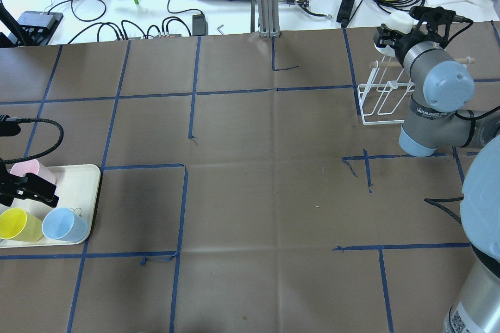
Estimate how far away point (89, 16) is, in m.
1.28
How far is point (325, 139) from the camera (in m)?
0.91
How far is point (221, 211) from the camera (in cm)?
83.4
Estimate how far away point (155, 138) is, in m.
0.94
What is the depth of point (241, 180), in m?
0.87
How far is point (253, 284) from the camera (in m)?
0.76
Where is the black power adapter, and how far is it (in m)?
(200, 27), 1.193 m
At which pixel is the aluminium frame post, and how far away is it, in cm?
(268, 10), 97.5 cm
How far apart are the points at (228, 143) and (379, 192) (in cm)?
42.8
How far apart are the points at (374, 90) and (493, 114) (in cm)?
39.5
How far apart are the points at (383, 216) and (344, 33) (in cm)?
61.2
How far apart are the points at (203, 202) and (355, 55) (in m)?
0.65
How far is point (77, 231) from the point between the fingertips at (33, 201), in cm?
18.5
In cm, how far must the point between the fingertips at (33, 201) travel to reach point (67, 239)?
21.7
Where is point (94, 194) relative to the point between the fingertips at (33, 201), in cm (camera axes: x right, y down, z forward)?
-2.0, 0.8, 25.4
